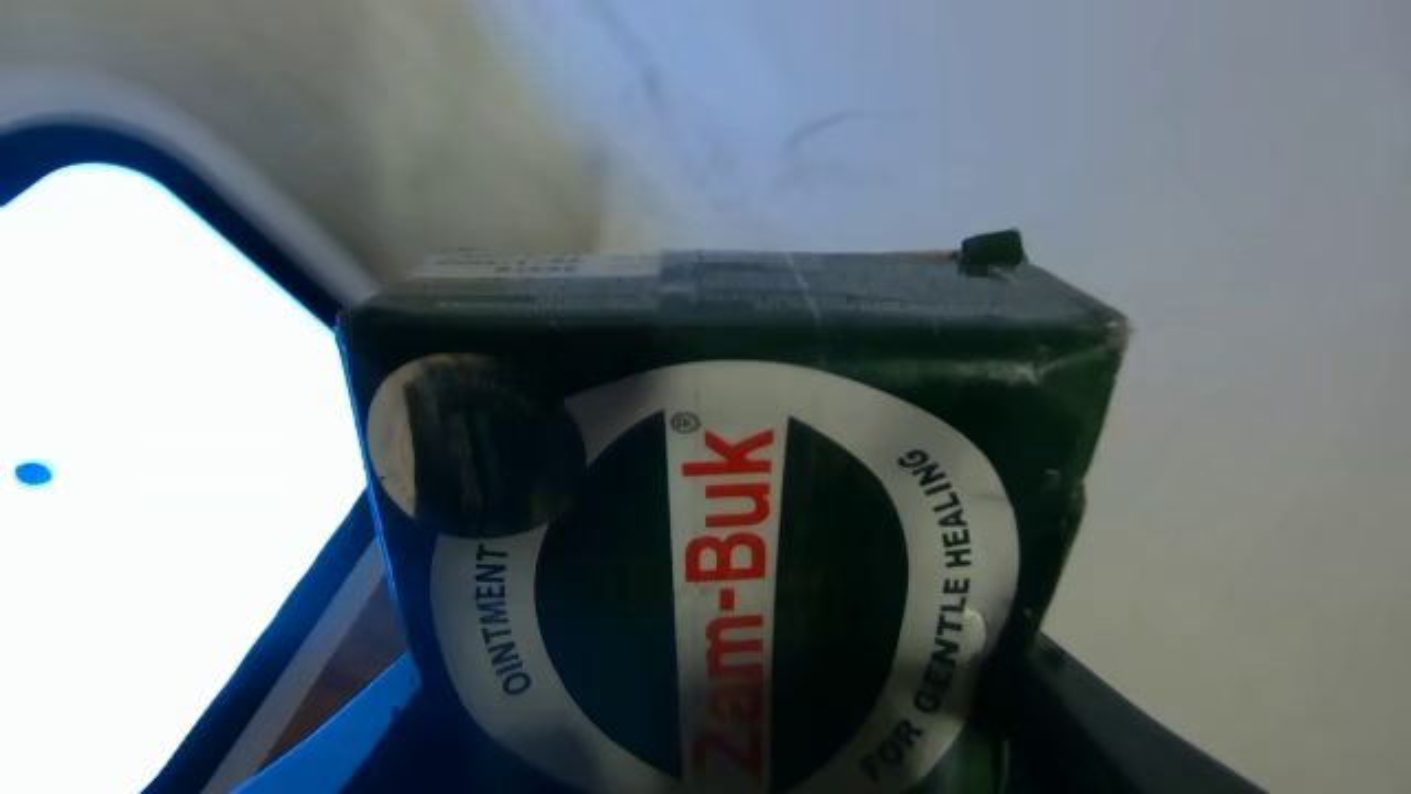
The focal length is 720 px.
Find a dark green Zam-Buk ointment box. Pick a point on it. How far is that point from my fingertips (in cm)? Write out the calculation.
Where the fingertips would meet: at (697, 656), depth ≈ 9.5 cm
Dark green Zam-Buk ointment box: at (728, 455), depth ≈ 6.2 cm
Ahead = object depth - fingertip depth = 6.2 - 9.5 = -3.3 cm
Right of the fingertips ≈ 0.3 cm
Down from the fingertips ≈ -3.0 cm
Distance = sqrt(ahead^2 + right^2 + down^2) = sqrt((-3.3)^2 + 0.3^2 + (-3.0)^2) = 4.5 cm
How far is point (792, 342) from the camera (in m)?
0.059
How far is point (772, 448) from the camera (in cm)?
6.2
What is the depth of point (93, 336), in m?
0.092
